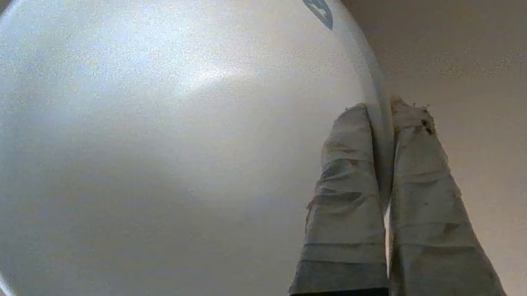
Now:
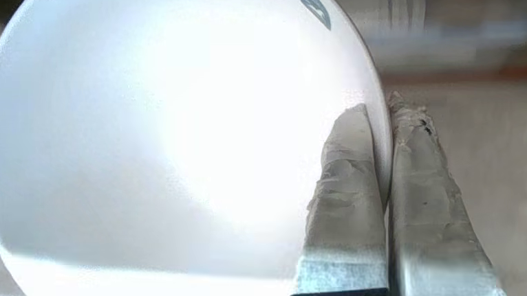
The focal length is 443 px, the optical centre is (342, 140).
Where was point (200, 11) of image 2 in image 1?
moved
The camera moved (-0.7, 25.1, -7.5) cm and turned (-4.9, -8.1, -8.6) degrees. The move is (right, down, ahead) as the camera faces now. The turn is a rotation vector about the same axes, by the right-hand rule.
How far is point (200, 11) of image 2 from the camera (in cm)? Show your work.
In image 1: it moved, so can't triangulate
Estimated depth ≈ 14.0 cm
